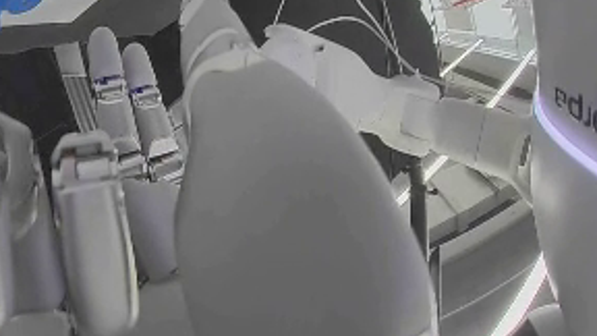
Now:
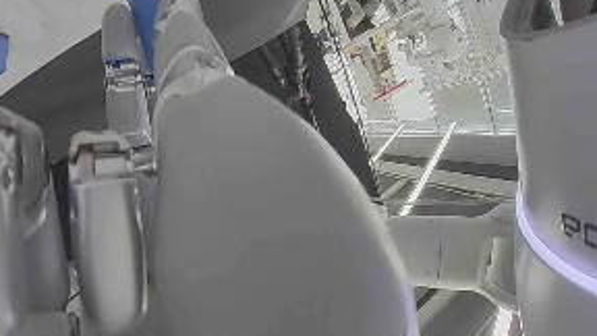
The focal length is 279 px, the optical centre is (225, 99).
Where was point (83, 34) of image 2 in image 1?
out of view
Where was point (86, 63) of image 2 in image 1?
out of view
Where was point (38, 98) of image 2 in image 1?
out of view
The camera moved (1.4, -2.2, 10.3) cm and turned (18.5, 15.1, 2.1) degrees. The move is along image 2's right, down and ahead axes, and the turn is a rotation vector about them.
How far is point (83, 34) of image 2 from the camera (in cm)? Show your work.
In image 1: out of view, so can't triangulate
Depth by eye ≈ 21.6 cm
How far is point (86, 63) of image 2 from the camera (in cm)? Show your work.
In image 1: out of view, so can't triangulate
Depth by eye ≈ 27.0 cm
